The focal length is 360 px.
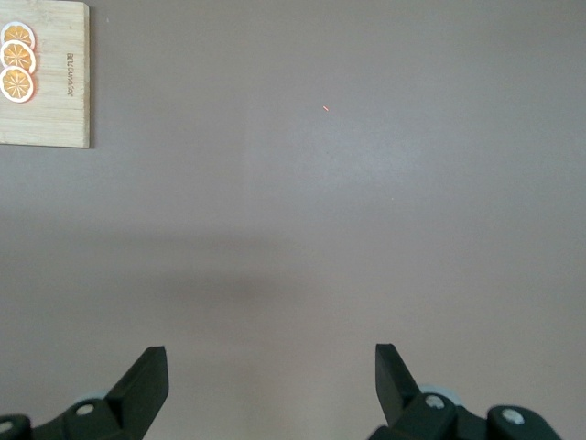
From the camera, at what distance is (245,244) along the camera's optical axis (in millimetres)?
631

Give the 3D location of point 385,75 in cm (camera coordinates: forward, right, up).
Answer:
(59.6, 15.3, 24.6)

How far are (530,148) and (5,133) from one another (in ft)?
2.958

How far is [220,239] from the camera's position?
631mm

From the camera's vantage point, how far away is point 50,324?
0.651 meters

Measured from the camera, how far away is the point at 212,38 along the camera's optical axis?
592 millimetres

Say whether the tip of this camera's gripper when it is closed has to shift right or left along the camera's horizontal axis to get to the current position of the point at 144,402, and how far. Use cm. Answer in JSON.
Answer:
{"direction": "left", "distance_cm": 4.4}

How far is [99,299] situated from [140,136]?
0.306 m

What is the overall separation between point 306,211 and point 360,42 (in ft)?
0.976

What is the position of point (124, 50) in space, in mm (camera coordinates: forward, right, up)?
(596, -291, 289)

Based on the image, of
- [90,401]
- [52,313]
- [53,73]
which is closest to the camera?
[90,401]

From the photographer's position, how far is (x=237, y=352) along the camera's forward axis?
653mm

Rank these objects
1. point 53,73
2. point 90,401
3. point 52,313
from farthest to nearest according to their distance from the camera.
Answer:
point 52,313, point 53,73, point 90,401

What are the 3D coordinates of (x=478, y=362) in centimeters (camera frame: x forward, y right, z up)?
(65.0, 33.9, -26.1)

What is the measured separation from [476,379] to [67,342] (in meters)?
0.766

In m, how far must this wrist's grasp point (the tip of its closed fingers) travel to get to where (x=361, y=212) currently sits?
0.482

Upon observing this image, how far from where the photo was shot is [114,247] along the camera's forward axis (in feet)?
2.080

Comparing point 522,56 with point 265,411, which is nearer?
point 522,56

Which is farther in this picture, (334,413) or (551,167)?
(334,413)

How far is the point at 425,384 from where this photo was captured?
0.653 meters

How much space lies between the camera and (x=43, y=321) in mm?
651

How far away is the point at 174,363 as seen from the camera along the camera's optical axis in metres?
0.657

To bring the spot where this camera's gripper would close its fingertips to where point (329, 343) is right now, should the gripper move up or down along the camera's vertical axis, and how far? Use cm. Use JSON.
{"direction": "down", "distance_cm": 16.4}

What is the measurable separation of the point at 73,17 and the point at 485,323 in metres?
0.885

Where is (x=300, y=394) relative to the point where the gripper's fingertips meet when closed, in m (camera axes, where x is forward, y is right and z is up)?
(0.497, 0.021, -0.265)

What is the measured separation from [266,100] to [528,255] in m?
0.537

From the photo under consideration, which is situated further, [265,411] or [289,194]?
[265,411]
